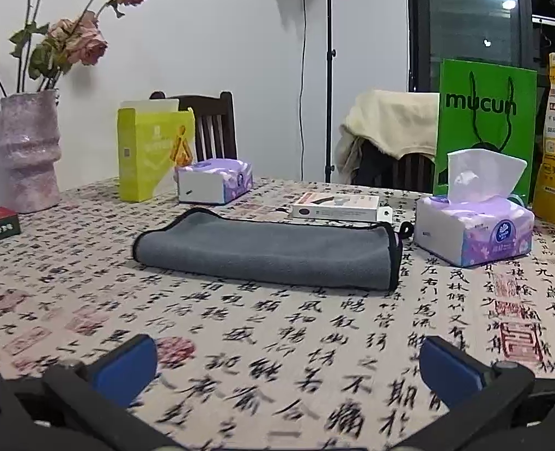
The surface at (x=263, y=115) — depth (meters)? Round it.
1.77 m

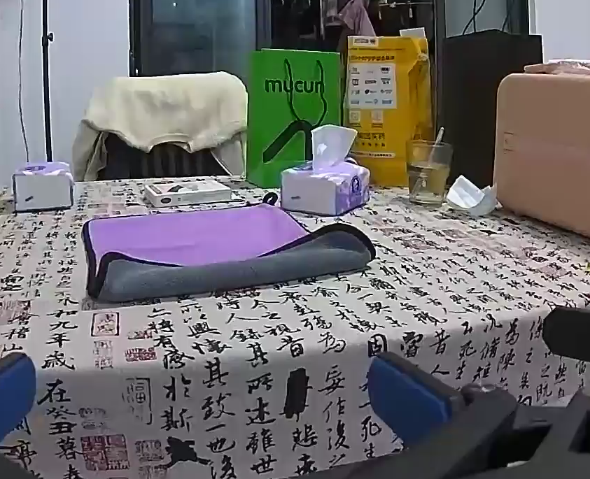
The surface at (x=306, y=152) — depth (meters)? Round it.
1.03 m

